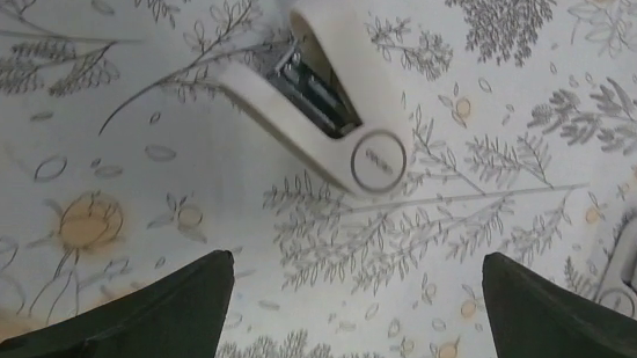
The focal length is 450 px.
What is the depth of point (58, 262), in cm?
14.1
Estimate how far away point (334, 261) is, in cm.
18.2
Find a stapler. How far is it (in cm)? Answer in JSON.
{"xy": [326, 101], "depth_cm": 14.4}
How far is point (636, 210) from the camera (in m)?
0.258
